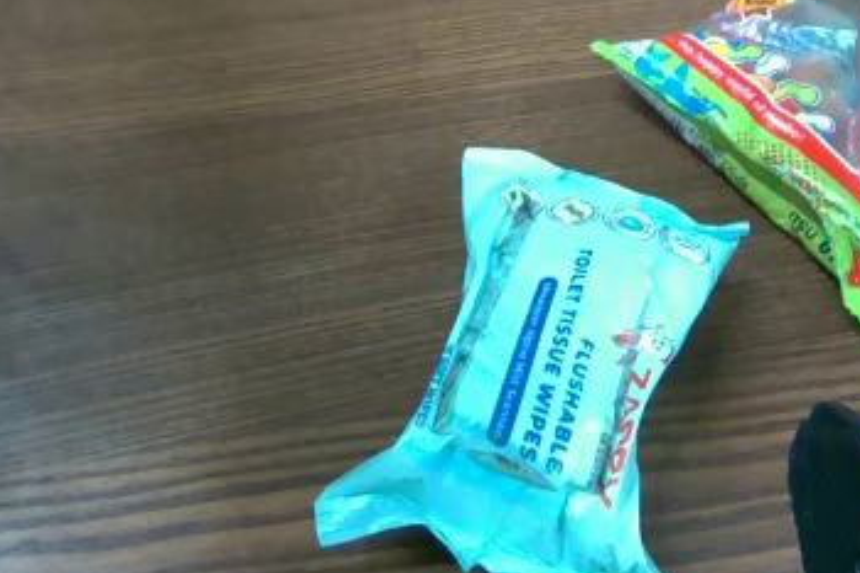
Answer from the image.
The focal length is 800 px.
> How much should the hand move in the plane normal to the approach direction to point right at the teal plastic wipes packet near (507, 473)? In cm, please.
2.7cm to the right and 6.2cm down.
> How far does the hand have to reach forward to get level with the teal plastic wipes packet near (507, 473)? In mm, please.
Roughly 55mm.
